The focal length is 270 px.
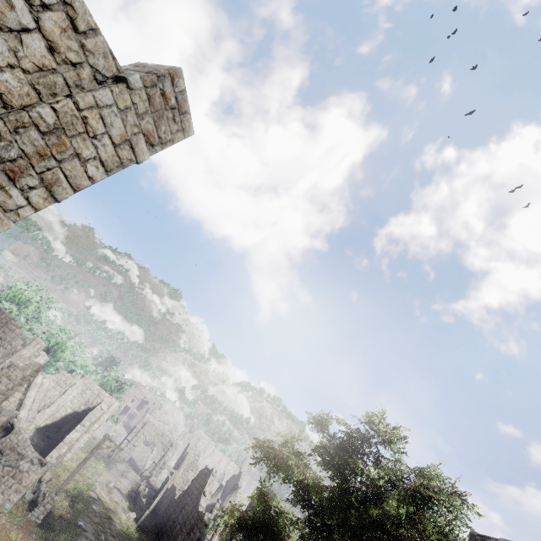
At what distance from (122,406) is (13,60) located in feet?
299

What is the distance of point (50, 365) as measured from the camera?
35.9 m

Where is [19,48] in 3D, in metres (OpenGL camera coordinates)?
(-3.44, 3.04, -3.71)

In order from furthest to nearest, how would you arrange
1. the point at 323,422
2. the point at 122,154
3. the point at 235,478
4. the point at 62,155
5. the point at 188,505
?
1. the point at 235,478
2. the point at 188,505
3. the point at 323,422
4. the point at 122,154
5. the point at 62,155

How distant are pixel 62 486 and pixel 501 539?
21245 mm

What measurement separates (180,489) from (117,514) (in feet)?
50.3

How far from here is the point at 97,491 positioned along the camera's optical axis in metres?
24.2

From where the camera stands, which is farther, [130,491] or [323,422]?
[130,491]

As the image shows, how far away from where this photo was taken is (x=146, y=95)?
16.8 feet

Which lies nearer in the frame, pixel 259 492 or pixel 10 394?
pixel 259 492

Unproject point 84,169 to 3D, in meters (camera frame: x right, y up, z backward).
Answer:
(-3.24, 1.77, -4.73)

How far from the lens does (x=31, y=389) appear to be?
26.5 metres

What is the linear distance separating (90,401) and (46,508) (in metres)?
19.2

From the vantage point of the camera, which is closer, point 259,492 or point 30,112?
point 30,112

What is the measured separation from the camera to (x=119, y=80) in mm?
4789

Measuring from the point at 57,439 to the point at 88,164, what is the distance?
29.7m

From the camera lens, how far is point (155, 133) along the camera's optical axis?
5582mm

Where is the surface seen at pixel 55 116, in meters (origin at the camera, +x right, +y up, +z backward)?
(-3.26, 2.34, -4.10)

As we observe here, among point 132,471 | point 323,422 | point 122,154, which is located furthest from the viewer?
point 132,471

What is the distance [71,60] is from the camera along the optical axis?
13.8 feet

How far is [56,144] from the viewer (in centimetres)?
424

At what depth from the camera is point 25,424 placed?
25.6 m

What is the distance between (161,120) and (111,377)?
143 ft
